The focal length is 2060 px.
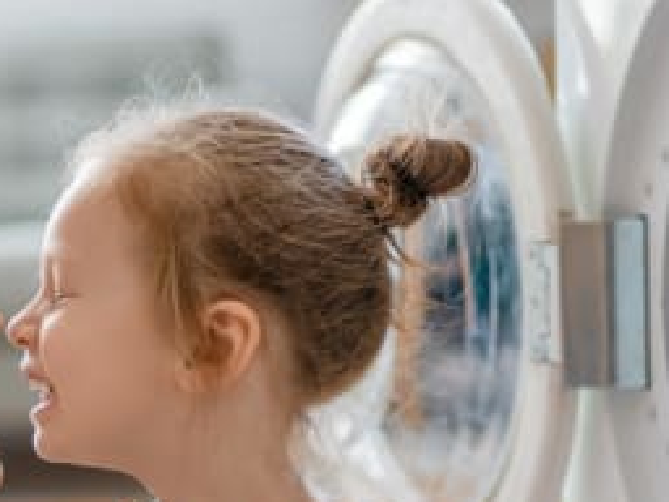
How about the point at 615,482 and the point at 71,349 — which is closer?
the point at 71,349

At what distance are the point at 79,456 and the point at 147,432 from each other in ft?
0.16

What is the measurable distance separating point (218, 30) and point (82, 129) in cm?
39

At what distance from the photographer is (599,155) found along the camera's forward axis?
1404mm

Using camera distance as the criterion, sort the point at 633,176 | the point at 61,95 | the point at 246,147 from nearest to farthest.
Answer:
the point at 246,147
the point at 633,176
the point at 61,95

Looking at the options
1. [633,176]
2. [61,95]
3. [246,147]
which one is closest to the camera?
[246,147]

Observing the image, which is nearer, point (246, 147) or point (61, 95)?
point (246, 147)

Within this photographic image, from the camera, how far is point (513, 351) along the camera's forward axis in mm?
1511

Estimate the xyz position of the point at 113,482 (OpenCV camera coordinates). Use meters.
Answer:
(-0.38, 0.40, 3.51)

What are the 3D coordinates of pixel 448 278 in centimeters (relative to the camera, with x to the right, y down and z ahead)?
(9, 2, 159)

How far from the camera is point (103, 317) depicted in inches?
45.6

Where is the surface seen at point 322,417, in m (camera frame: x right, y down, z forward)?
(-0.01, 0.10, 1.27)

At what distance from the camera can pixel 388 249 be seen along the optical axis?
47.8 inches

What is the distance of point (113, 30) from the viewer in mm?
4115

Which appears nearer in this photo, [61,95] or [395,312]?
[395,312]

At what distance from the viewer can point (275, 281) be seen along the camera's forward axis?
1.15 meters

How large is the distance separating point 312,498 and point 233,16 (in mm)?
3081

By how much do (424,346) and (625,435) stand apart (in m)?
0.26

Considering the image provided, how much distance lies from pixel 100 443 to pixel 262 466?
9cm

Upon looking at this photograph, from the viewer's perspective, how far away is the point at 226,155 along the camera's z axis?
116 centimetres

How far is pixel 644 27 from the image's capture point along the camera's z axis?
135cm

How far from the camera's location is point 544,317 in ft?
4.57

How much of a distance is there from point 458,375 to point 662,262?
0.91 ft
